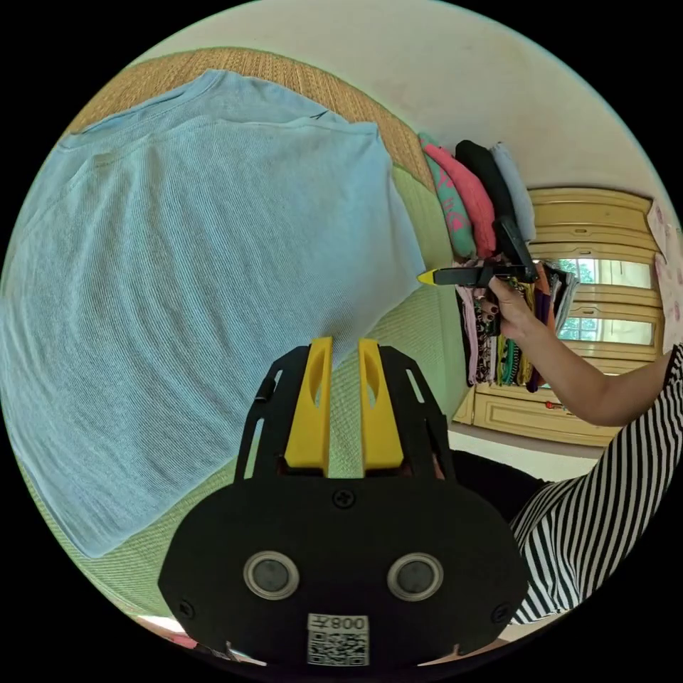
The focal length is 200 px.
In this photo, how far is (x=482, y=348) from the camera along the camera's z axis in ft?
2.26

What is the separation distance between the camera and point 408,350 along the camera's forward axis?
431 millimetres

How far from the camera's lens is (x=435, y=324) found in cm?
52.3

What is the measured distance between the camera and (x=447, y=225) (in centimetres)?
58.4

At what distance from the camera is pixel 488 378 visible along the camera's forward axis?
701 millimetres

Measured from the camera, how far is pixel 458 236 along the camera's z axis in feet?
1.90
